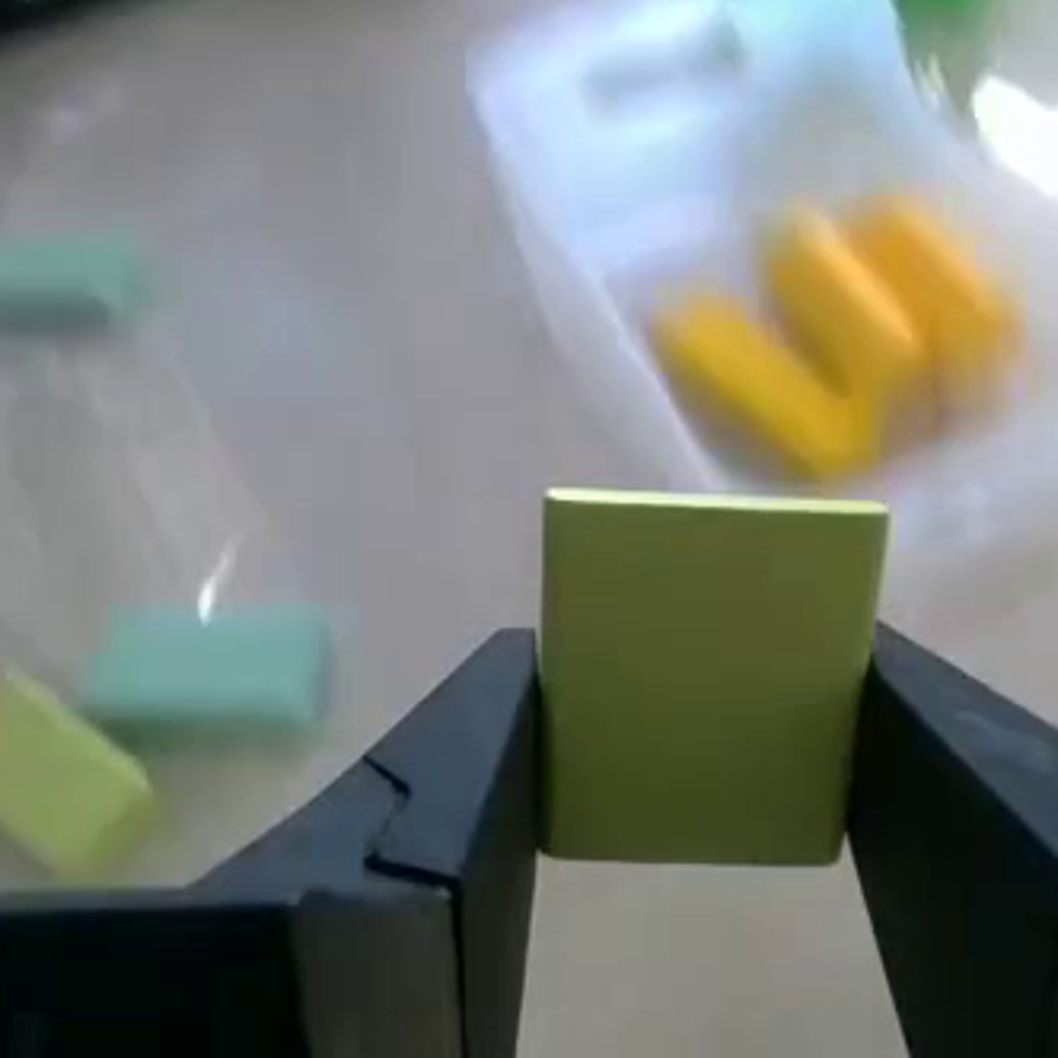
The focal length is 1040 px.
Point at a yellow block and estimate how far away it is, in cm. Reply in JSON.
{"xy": [734, 368], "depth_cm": 31.3}
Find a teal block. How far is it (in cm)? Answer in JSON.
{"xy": [189, 670], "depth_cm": 27.6}
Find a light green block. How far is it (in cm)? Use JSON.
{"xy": [705, 591], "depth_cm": 9.2}
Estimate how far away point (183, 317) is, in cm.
37.8
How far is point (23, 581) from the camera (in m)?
0.315
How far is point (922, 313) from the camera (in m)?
0.310
